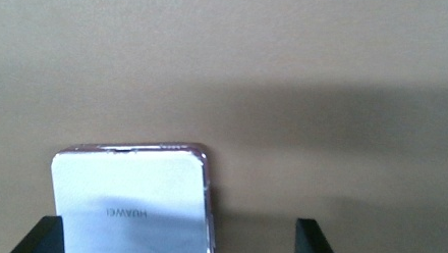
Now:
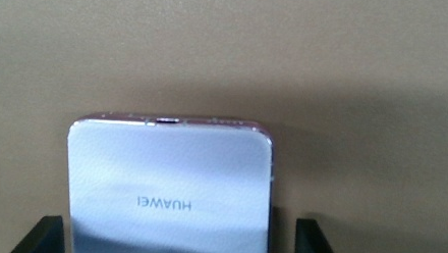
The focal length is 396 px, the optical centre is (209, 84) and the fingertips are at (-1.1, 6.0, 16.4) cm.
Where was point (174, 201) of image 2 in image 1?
[134, 211]
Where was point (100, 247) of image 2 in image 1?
[82, 249]
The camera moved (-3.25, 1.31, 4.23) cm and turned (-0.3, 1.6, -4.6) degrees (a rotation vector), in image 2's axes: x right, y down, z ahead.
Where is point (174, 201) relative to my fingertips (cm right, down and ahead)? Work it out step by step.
Match in image 1: (134, 211)
Lens distortion: small
With the camera's turn undone = (134, 211) rotated by (0.3, -1.6, 4.6) degrees = (113, 203)
Disparity in x = 113 − 174 = -61 px
Pixels from centre = 113 − 209 = -96 px
Depth = (focal length × move right − pixels from centre × move ahead) ÷ disparity = (396 × (-3.25) − (-96) × 4.23) ÷ (-61) = (-1287 − (-406.08)) ÷ (-61) = -880.92 ÷ (-61) = 14.4 cm
Right of the camera = (x − centre x) × depth ÷ focal length = (174 − 209) × 14.4 ÷ 396 = -1.3 cm
Down from the camera = (y − centre y) × depth ÷ focal length = (201 − 84) × 14.4 ÷ 396 = 4.3 cm
Offset = (right, down, depth) − fingertips = (-1.3, 4.3, 14.4) − (-1.1, 6.0, 16.4) = (-0.2, -1.7, -2.0) cm
If I closed now, would that point be between the fingertips? no
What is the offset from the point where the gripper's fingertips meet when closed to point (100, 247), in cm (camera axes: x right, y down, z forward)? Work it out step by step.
Match in image 1: (82, 249)
Lens distortion: small
With the camera's turn undone = (82, 249) rotated by (0.3, -1.6, 4.6) degrees = (57, 237)
Disparity in x = 57 − 100 = -43 px
Pixels from centre = 57 − 209 = -152 px
Depth = (focal length × move right − pixels from centre × move ahead) ÷ disparity = (396 × (-3.25) − (-152) × 4.23) ÷ (-43) = (-1287 − (-642.96)) ÷ (-43) = -644.04 ÷ (-43) = 15.0 cm
Right of the camera = (x − centre x) × depth ÷ focal length = (100 − 209) × 15.0 ÷ 396 = -4.1 cm
Down from the camera = (y − centre y) × depth ÷ focal length = (247 − 84) × 15.0 ÷ 396 = 6.2 cm
Offset = (right, down, depth) − fingertips = (-4.1, 6.2, 15.0) − (-1.1, 6.0, 16.4) = (-3.0, 0.2, -1.4) cm
If I closed now, would that point be between the fingertips? maybe
